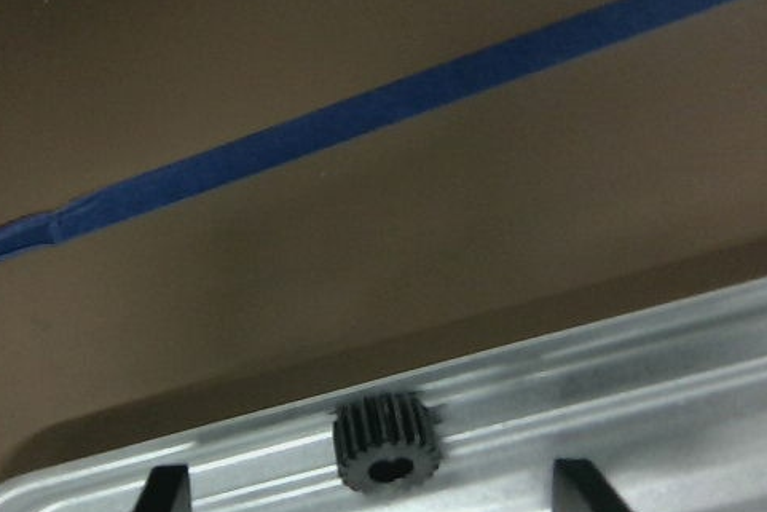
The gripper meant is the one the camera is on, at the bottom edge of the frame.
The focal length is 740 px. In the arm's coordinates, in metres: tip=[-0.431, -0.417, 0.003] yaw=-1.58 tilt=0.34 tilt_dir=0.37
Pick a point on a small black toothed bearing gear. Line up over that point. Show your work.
Small black toothed bearing gear: at (383, 433)
Going straight down, the gripper lands at: (368, 493)
Offset right in the image ~ 0.005 m
Offset up in the image ~ 0.013 m
Image right, in the arm's axes = (cos(yaw), sin(yaw)) = (cos(-1.58), sin(-1.58)) = (-0.009, -1.000)
Image up, in the arm's axes = (-sin(yaw), cos(yaw)) = (1.000, -0.009)
Move = offset right * image right + offset up * image up = 0.005 * (-0.009, -1.000) + 0.013 * (1.000, -0.009) = (0.013, -0.005) m
Goal = tip + move = (-0.431, -0.417) + (0.013, -0.005) = (-0.418, -0.422) m
Distance to move = sqrt(0.013**2 + (-0.005)**2) = 0.014 m
Lined up already (within 0.02 m)? 0.014 < 0.02, so yes
